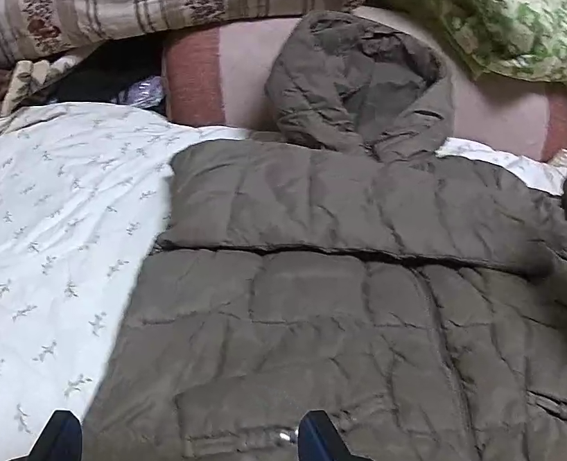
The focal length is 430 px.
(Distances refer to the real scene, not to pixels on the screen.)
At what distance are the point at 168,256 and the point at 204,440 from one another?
179mm

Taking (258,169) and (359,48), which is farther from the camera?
(359,48)

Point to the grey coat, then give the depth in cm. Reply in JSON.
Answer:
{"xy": [368, 343], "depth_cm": 29.9}

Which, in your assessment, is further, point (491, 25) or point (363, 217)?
point (491, 25)

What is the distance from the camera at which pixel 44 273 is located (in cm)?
37.7

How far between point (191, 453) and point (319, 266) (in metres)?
0.194

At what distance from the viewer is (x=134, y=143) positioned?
619 mm

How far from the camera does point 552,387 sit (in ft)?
0.882

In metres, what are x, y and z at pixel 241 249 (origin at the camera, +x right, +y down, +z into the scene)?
(-0.037, 0.017, 0.376)

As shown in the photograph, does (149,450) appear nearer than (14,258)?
Yes

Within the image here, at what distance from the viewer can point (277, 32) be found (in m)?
0.678

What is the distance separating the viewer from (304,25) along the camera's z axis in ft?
1.799

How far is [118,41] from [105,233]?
509mm

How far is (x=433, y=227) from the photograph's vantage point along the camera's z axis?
0.406 meters

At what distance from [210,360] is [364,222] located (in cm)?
19.6

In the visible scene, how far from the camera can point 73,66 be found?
0.703m

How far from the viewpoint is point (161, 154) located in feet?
1.944

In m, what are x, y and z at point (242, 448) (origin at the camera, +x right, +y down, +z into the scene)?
(-0.021, 0.126, 0.225)
